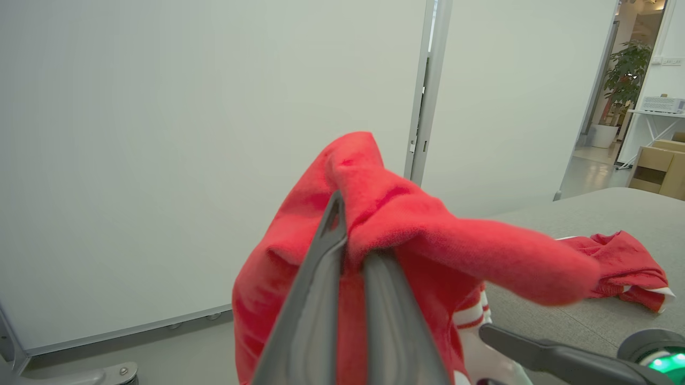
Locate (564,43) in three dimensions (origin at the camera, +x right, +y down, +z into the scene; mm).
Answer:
(824, -524, 938)

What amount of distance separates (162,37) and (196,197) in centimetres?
30.8

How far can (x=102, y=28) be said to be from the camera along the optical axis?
0.398m

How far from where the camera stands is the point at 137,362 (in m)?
0.578

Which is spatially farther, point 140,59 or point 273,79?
point 273,79

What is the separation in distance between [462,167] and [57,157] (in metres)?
1.040

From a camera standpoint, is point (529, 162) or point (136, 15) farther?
point (529, 162)

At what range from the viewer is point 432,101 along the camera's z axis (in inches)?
30.45

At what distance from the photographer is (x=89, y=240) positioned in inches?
19.39

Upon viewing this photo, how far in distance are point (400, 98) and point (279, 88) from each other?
0.329m

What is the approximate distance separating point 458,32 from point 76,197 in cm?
97.2

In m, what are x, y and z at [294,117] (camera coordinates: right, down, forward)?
(-0.111, -0.151, 0.598)

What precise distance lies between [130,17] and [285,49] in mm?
265

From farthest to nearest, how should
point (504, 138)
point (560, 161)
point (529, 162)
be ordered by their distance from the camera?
1. point (560, 161)
2. point (529, 162)
3. point (504, 138)

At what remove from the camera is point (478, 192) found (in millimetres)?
1007

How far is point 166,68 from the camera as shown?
1.504 ft

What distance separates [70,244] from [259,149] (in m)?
0.408

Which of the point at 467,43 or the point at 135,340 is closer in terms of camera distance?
the point at 135,340

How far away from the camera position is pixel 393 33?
2.111ft

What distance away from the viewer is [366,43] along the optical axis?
618 millimetres

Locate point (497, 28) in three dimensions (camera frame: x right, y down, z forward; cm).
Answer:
(46.8, -47.5, 77.9)

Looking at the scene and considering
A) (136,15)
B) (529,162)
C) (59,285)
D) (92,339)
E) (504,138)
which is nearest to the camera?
(136,15)

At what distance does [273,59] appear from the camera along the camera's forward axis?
0.536 meters
